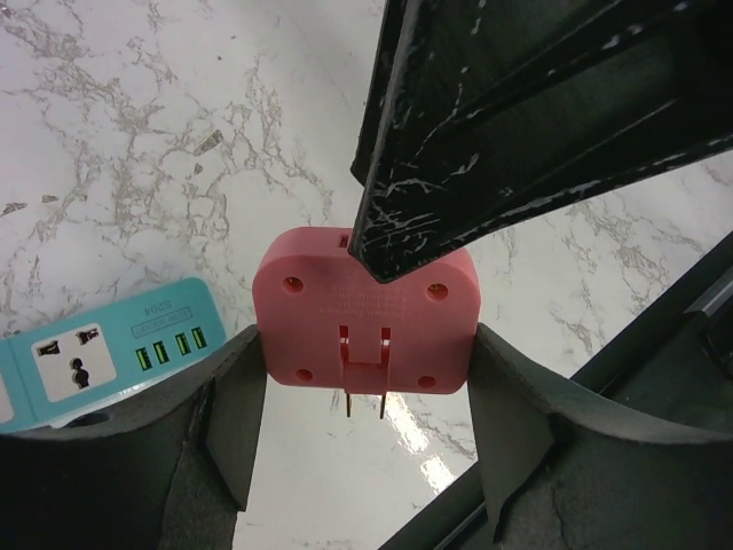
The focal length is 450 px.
The camera sees the pink plug at pixel 364,309 at a depth of 126 mm.
Ranking the surface at 585,88 and the surface at 170,222 by depth, the farther comes out as the surface at 170,222.
The camera is separated from the surface at 625,421 by 67 mm.
The 3D distance between the pink plug at pixel 364,309 and the surface at 159,495 comes to 68 mm.
The Euclidean distance from the surface at 585,88 to the surface at 170,222 measures 283 mm.
